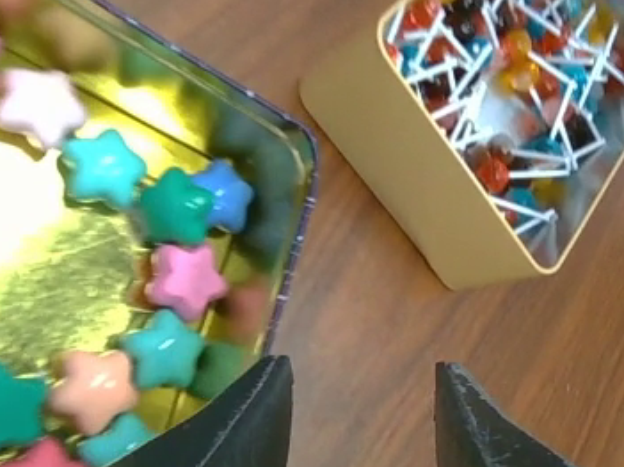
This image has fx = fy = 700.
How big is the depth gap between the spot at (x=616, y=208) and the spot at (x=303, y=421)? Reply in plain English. Around 12.8 cm, I think.
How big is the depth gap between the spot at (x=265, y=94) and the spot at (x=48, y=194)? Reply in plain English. Around 5.3 cm, I think.
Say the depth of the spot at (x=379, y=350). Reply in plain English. It's about 26.7 cm away.
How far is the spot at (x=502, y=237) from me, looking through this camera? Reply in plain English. 24.9 cm.
